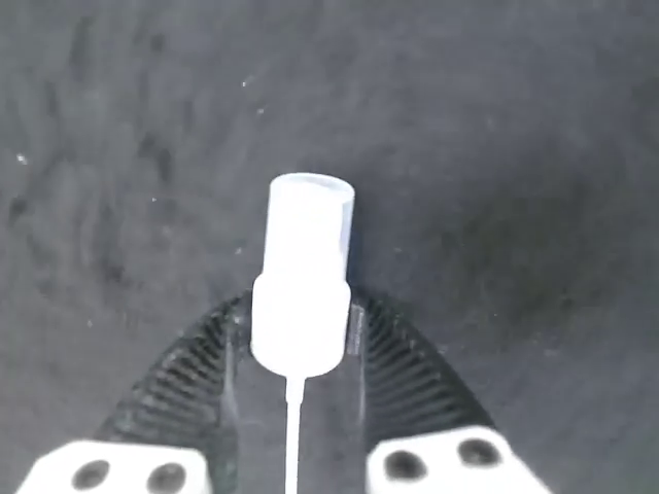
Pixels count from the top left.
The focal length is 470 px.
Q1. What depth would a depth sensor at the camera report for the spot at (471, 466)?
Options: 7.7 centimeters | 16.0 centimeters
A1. 7.7 centimeters

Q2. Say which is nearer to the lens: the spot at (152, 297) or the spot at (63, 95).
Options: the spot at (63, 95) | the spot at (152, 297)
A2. the spot at (63, 95)

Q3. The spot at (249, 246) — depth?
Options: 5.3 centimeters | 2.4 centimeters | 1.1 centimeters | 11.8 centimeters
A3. 11.8 centimeters

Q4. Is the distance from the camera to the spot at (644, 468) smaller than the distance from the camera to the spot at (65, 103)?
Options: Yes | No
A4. No

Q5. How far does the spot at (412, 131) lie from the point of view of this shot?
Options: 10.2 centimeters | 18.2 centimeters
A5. 10.2 centimeters

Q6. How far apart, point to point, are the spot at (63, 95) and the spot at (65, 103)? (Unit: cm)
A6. 0.2 centimeters

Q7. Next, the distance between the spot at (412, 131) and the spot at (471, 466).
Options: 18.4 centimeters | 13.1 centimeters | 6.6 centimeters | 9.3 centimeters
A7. 6.6 centimeters

